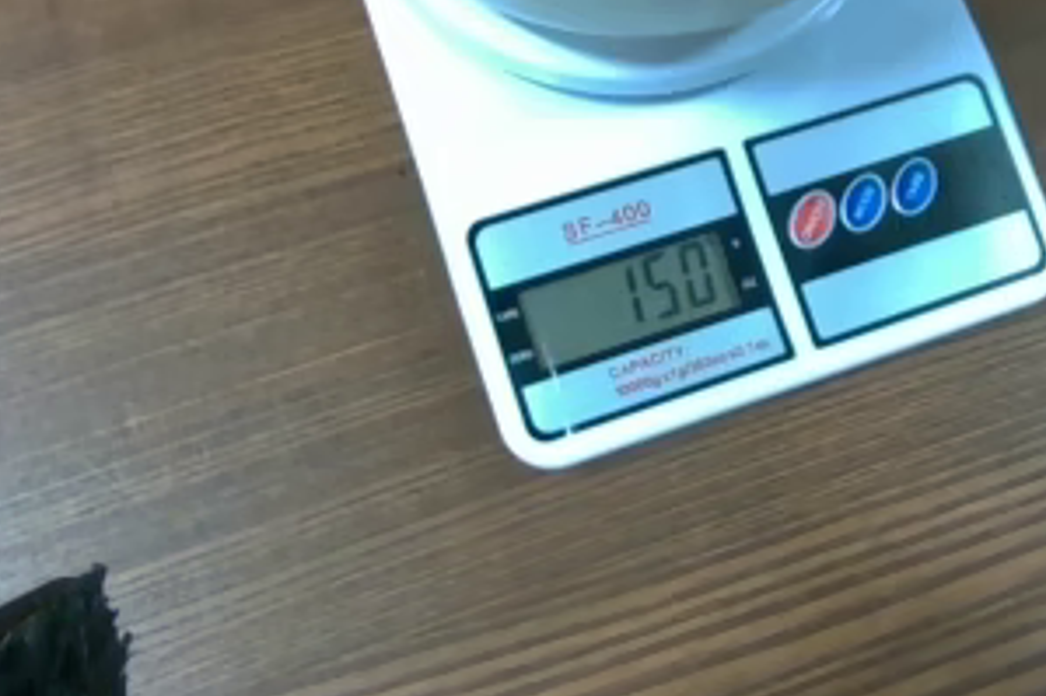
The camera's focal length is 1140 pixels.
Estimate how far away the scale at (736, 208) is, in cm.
30.2
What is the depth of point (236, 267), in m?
0.289
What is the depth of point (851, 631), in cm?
28.0
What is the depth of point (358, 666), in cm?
26.6
